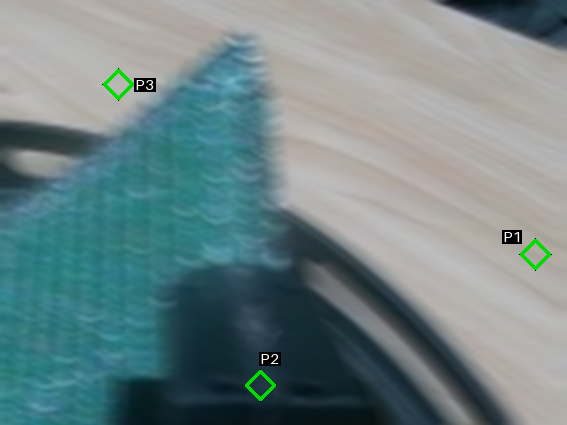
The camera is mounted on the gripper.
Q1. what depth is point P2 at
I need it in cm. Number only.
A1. 8.1

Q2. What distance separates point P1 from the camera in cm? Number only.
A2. 31.8

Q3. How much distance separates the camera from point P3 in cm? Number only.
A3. 40.2

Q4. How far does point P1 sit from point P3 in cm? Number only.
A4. 20.7

